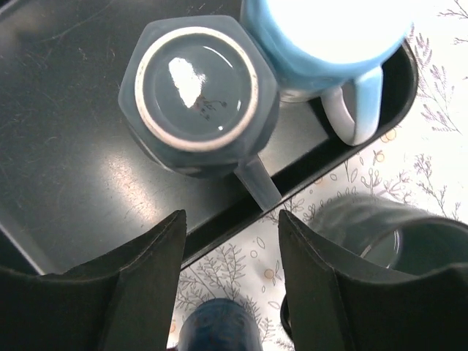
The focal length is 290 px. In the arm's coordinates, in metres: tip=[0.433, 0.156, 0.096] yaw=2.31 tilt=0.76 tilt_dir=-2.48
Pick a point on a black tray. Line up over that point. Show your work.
Black tray: at (82, 191)
Going straight down, the gripper lands at: (225, 190)
Gap right in the picture ≈ -0.112 m
Gap up in the picture ≈ 0.000 m
Picture right, in the arm's axes = (cos(yaw), sin(yaw)) = (cos(2.31), sin(2.31)) = (-0.674, 0.739)
Picture up, in the arm's axes = (-sin(yaw), cos(yaw)) = (-0.739, -0.674)
Move = gap right * picture right + gap up * picture up = -0.112 * (-0.674, 0.739) + 0.000 * (-0.739, -0.674) = (0.075, -0.083) m
Goal = tip + move = (0.433, 0.156) + (0.075, -0.083) = (0.508, 0.073) m
Distance to move = sqrt(0.075^2 + (-0.083)^2) = 0.112 m
Already lined up (within 0.02 m)? 0.112 >= 0.02, so no
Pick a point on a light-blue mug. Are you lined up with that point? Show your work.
Light-blue mug: at (322, 45)
Going straight down, the gripper lands at: (225, 190)
Gap right in the picture ≈ 0.041 m
Gap up in the picture ≈ 0.082 m
Picture right, in the arm's axes = (cos(yaw), sin(yaw)) = (cos(2.31), sin(2.31)) = (-0.674, 0.739)
Picture up, in the arm's axes = (-sin(yaw), cos(yaw)) = (-0.739, -0.674)
Move = gap right * picture right + gap up * picture up = 0.041 * (-0.674, 0.739) + 0.082 * (-0.739, -0.674) = (-0.088, -0.025) m
Goal = tip + move = (0.433, 0.156) + (-0.088, -0.025) = (0.345, 0.131) m
Distance to move = sqrt((-0.088)^2 + (-0.025)^2) = 0.091 m
Lined up (within 0.02 m)? 0.091 >= 0.02, so no
